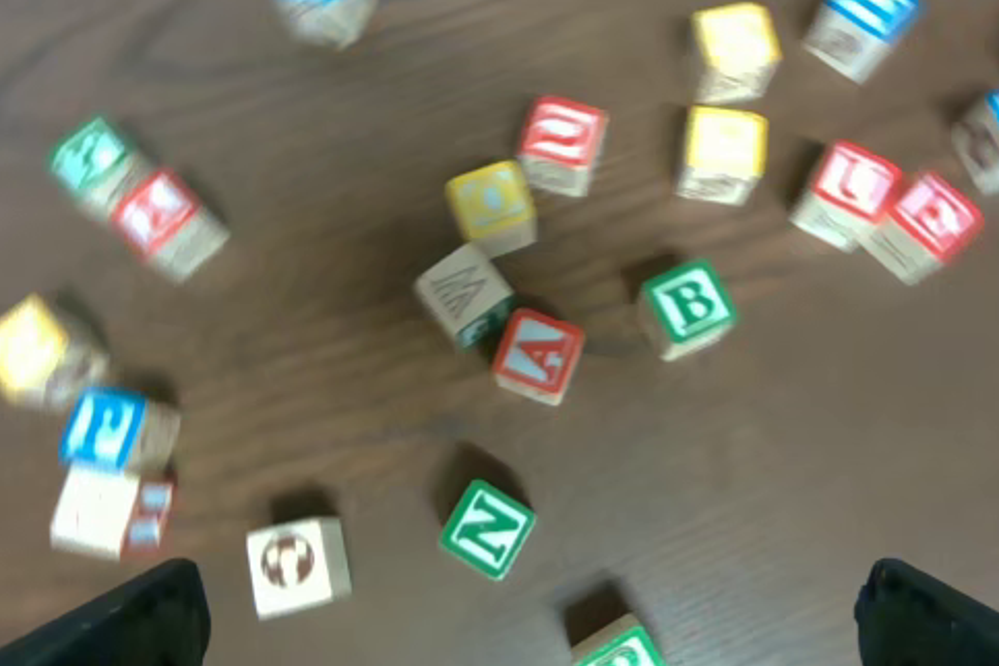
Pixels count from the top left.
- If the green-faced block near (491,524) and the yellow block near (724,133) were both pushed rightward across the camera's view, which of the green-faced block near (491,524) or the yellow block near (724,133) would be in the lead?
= the yellow block
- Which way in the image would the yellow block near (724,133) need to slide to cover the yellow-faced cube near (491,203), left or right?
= left
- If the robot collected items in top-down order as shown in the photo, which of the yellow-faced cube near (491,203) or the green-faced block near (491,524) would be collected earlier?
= the yellow-faced cube
